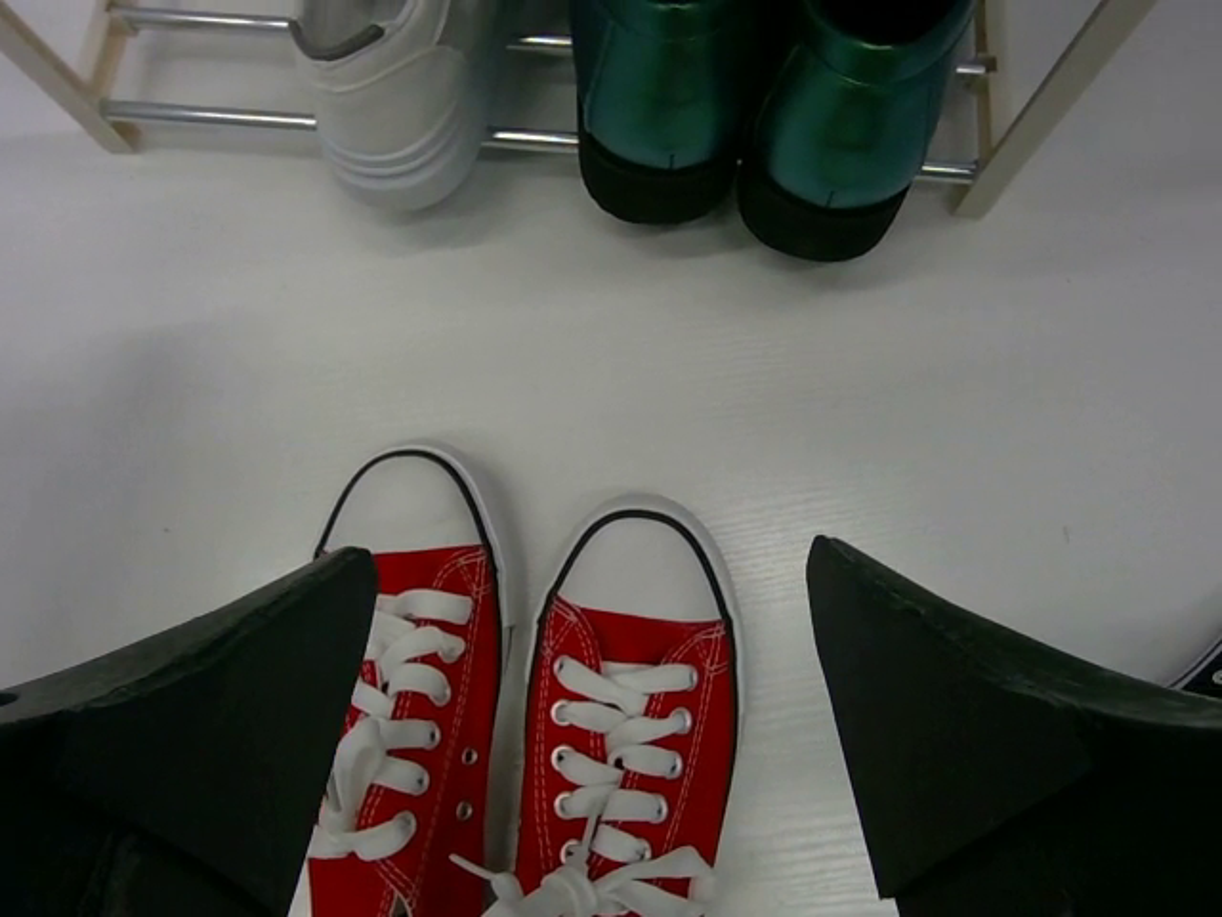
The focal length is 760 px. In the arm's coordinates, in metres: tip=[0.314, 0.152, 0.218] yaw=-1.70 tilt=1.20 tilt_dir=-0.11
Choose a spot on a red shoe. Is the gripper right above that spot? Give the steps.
Red shoe: pixel (634, 669)
Going straight down, the gripper lands at: (623, 635)
Offset right in the image ≈ 0.005 m
Offset up in the image ≈ -0.013 m
Image right, in the arm's axes = (cos(yaw), sin(yaw)) = (cos(-1.70), sin(-1.70)) = (-0.129, -0.992)
Image up, in the arm's axes = (-sin(yaw), cos(yaw)) = (0.992, -0.129)
Move = offset right × image right + offset up × image up = 0.005 × (-0.129, -0.992) + (-0.013) × (0.992, -0.129) = (-0.014, -0.003) m
Goal = tip + move = (0.314, 0.152) + (-0.014, -0.003) = (0.300, 0.149) m
Distance to move = √((-0.014)² + (-0.003)²) = 0.014 m
Lined up (within 0.02 m)? 0.014 < 0.02, so yes
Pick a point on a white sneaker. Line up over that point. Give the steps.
White sneaker: pixel (401, 71)
Going straight down, the gripper lands at: (623, 635)
Offset right in the image ≈ -0.082 m
Offset up in the image ≈ 0.211 m
Image right, in the arm's axes = (cos(yaw), sin(yaw)) = (cos(-1.70), sin(-1.70)) = (-0.129, -0.992)
Image up, in the arm's axes = (-sin(yaw), cos(yaw)) = (0.992, -0.129)
Move = offset right × image right + offset up × image up = -0.082 × (-0.129, -0.992) + 0.211 × (0.992, -0.129) = (0.220, 0.054) m
Goal = tip + move = (0.314, 0.152) + (0.220, 0.054) = (0.534, 0.206) m
Distance to move = √(0.220² + 0.054²) = 0.227 m
Lined up already (within 0.02 m)? 0.227 ≥ 0.02, so no
